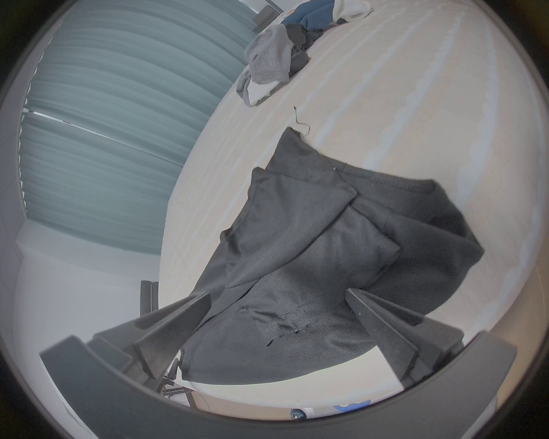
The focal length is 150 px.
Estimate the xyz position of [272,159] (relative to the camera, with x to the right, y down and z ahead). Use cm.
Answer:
(-0.2, -8.2, 19.3)

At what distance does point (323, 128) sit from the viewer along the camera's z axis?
6.35 inches

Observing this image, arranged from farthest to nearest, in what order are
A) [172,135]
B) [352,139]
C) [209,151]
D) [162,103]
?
[172,135], [162,103], [209,151], [352,139]

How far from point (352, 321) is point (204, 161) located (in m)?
0.64

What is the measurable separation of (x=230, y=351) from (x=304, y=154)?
274 millimetres

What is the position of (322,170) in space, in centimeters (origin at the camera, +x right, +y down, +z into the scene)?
(4.7, -4.8, 13.7)

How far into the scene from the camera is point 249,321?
0.488 feet

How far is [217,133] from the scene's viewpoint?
1.759 feet

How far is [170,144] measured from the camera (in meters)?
1.19

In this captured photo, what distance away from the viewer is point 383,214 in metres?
0.09

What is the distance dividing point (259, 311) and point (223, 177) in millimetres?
292

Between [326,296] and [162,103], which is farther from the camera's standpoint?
[162,103]

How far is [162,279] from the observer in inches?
27.42

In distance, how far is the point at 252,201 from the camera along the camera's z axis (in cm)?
20.0

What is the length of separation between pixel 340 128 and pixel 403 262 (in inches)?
5.85

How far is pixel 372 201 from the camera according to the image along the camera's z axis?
0.10 metres

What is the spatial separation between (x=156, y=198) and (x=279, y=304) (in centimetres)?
196.8

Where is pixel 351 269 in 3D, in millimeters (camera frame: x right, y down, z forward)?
(54, 34, 94)

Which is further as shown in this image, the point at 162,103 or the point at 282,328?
the point at 162,103

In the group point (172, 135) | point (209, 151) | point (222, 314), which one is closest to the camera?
point (222, 314)

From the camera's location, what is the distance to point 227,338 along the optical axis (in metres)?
0.17

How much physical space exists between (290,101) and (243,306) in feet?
1.10

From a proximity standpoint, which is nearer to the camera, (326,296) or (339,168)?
(326,296)
